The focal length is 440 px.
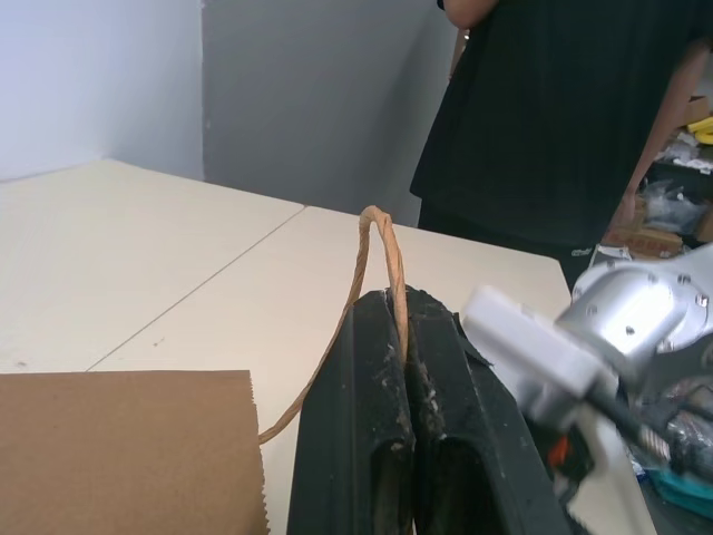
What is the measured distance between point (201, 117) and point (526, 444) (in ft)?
3.307

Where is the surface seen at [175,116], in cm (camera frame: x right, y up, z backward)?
(-36.3, 30.7, -87.5)

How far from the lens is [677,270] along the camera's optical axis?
0.217 metres

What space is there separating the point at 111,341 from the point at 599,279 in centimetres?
35.3

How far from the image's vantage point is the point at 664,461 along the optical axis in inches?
5.65

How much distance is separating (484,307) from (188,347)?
283mm

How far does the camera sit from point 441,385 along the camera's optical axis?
0.205 feet

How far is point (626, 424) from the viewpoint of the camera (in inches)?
5.29

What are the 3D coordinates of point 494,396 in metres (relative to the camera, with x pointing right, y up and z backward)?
(0.020, -0.018, -0.064)

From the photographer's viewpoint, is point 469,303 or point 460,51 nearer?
point 469,303

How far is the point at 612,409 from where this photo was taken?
13.6cm

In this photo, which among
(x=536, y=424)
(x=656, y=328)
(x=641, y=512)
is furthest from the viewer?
(x=641, y=512)

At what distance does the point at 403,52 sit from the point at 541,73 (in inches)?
11.36

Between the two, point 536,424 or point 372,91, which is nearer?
point 536,424

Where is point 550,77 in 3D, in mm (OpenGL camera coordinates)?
(307, 305, -691)

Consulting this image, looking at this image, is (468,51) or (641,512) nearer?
(641,512)

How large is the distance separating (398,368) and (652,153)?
927 mm

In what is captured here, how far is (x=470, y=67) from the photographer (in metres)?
0.746

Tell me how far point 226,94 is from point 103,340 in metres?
0.708

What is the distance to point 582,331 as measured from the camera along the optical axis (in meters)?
0.203

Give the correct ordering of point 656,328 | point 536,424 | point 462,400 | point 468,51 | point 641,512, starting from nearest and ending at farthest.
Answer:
point 462,400
point 536,424
point 656,328
point 641,512
point 468,51

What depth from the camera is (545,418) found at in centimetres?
13.9

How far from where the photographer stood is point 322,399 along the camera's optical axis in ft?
0.211
